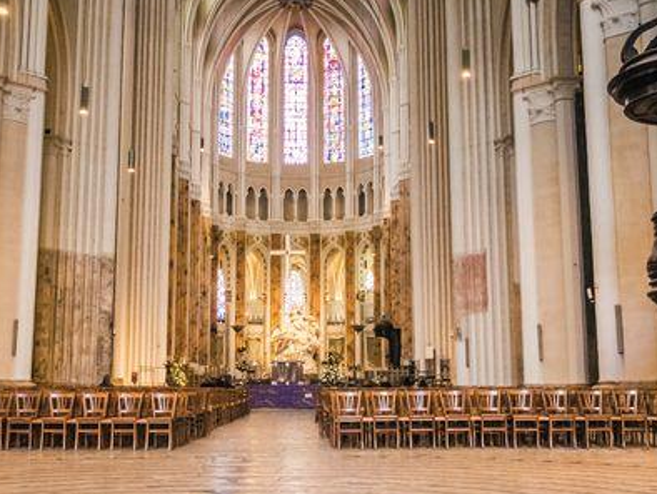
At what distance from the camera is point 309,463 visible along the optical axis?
8.63 metres

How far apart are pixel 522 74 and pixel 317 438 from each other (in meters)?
8.10

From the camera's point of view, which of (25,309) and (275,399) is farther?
(275,399)

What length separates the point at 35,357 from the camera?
1860 centimetres

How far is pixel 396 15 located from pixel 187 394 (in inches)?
1217

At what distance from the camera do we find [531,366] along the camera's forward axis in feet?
52.0

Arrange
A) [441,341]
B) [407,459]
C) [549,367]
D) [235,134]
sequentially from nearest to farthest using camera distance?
[407,459] < [549,367] < [441,341] < [235,134]

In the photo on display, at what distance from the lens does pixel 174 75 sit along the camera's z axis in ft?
111

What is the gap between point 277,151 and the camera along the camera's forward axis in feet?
169

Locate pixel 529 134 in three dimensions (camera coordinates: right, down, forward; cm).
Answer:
(383, -216, 1698)

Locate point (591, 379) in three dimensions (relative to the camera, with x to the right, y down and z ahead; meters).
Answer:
(4.79, 2.41, 16.43)

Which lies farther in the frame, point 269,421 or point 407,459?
point 269,421

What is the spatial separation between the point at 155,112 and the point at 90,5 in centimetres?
838

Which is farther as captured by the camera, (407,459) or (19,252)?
(19,252)

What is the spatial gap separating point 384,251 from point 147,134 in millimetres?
20846

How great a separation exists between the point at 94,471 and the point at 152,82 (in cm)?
2320

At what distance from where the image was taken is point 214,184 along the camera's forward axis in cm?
4758

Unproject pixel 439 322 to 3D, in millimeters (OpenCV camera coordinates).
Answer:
(3467, 2373, 28036)

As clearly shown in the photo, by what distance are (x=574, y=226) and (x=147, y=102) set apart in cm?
1677

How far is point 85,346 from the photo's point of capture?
1938cm

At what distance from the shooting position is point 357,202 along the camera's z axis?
50676mm

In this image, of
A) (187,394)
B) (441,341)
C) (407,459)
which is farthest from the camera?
(441,341)

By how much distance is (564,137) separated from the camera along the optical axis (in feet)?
54.3
